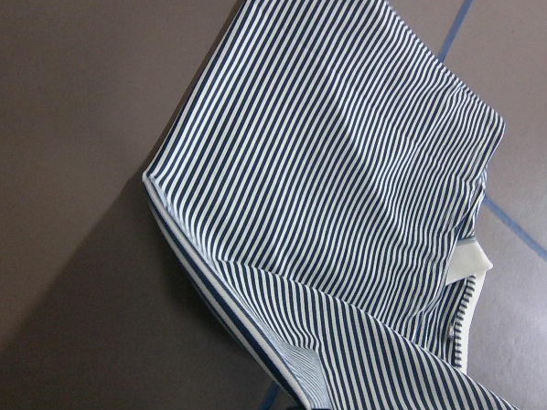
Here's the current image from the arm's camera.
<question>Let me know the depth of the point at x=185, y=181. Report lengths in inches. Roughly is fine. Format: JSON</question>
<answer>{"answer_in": 12}</answer>
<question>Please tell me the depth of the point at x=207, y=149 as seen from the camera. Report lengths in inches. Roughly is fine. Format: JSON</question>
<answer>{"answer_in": 12}</answer>
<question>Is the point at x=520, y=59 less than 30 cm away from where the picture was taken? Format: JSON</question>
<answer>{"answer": false}</answer>
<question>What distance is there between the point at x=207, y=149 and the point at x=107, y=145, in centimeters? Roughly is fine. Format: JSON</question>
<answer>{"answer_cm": 7}</answer>
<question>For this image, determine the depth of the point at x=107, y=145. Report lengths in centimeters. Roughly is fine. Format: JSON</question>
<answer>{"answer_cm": 30}</answer>
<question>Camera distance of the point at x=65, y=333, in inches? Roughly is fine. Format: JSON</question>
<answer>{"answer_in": 11}</answer>
